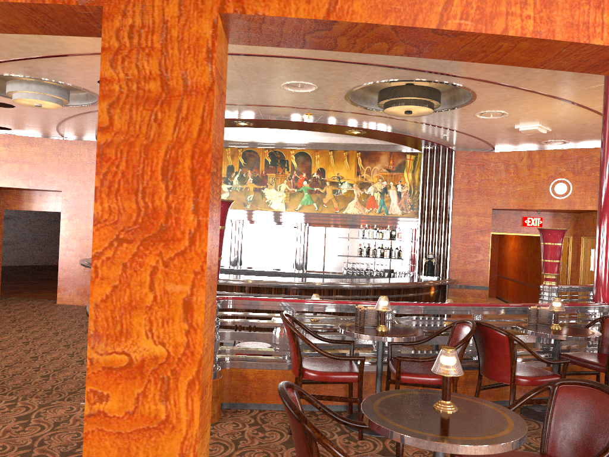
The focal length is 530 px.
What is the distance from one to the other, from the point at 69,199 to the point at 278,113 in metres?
5.85

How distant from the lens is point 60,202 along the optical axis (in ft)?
39.1

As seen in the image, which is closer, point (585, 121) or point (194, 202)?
point (194, 202)

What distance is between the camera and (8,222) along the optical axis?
2041 cm

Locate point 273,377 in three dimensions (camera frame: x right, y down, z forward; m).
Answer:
(-0.24, 1.12, 4.17)

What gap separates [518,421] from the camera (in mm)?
2052

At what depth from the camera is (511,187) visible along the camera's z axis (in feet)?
33.2

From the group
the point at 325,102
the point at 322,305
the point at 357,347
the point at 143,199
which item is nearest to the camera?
the point at 143,199

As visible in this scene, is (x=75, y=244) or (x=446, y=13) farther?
(x=75, y=244)

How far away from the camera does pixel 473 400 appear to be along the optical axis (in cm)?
230

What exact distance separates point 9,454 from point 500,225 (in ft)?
31.6

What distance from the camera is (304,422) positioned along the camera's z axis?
71.4 inches

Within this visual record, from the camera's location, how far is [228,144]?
1119cm

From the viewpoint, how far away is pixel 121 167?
5.11 feet

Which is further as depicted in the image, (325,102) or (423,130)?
(423,130)

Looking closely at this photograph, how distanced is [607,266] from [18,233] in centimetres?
2107

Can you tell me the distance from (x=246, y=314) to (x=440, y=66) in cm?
330

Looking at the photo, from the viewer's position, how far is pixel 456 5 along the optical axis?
1.61 metres

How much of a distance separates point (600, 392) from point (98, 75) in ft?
20.5

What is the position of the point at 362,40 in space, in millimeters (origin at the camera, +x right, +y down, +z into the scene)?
(190, -639, 1725)

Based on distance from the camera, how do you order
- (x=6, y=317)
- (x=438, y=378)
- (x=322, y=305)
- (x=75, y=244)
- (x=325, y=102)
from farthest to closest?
(x=75, y=244) > (x=6, y=317) > (x=325, y=102) > (x=322, y=305) > (x=438, y=378)

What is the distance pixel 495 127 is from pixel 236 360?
6.05 m

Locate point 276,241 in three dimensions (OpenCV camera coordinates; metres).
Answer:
(-0.61, 0.13, 11.34)
